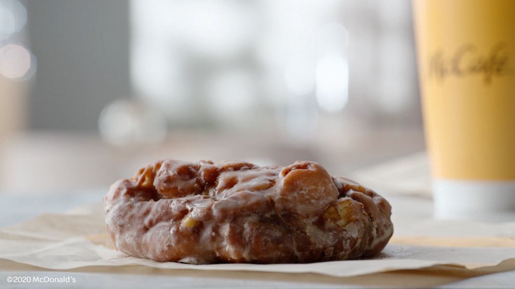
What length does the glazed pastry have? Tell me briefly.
Roughly 11.0 centimetres at its longest.
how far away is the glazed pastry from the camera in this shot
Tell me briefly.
Roughly 34.9 centimetres from the viewpoint.
